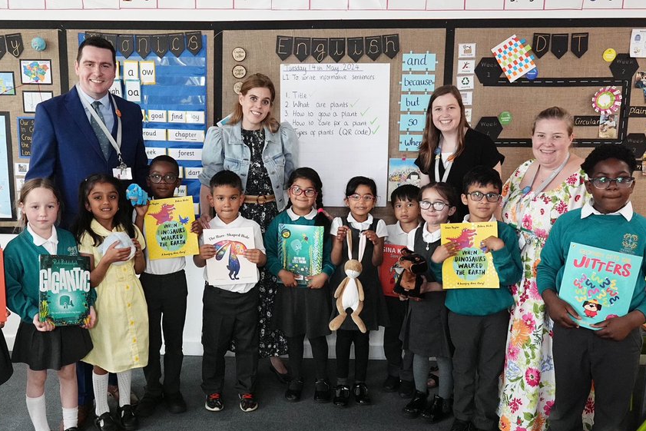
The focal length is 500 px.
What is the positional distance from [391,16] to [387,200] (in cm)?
125

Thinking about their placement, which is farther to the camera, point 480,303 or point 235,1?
point 235,1

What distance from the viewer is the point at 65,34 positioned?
341cm

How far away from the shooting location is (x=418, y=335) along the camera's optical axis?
2.77 meters

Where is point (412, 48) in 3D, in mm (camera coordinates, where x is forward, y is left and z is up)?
(3524, -602, 1134)

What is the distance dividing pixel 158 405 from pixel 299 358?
0.88 meters

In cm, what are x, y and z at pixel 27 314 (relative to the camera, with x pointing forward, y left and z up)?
(218, 136, -45)

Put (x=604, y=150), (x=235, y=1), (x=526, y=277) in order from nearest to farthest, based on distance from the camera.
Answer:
1. (x=604, y=150)
2. (x=526, y=277)
3. (x=235, y=1)

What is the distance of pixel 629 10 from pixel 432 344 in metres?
2.62

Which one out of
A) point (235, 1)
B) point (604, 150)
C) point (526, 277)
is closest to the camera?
point (604, 150)

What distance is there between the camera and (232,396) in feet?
9.96

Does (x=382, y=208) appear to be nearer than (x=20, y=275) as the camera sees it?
No

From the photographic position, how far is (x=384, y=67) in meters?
3.54

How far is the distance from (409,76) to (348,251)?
56.1 inches

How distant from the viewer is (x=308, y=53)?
3.51m

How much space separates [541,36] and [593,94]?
1.74 ft

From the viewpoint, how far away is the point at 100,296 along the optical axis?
2418 millimetres

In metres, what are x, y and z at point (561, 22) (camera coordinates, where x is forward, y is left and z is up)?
(3.53, -1.57, 1.28)

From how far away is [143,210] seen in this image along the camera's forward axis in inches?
101

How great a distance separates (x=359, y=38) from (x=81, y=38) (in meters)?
1.94

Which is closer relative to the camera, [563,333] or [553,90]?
[563,333]

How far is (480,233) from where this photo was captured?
2473 millimetres

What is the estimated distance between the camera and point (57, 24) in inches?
133
